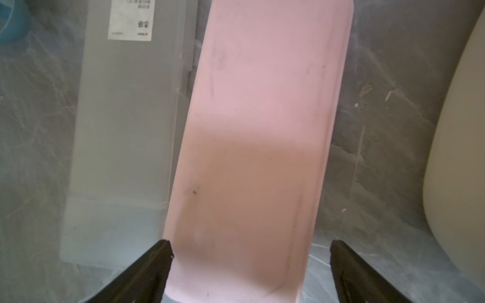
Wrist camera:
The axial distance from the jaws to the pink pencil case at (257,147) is 3.2 cm.
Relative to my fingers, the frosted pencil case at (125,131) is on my left.
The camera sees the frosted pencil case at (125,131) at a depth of 14.2 cm.
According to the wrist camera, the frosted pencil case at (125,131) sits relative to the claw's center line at 3.9 cm up.
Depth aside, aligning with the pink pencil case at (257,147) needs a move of 0.6 cm right and 4.4 cm up.
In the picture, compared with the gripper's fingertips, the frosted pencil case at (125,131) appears higher.
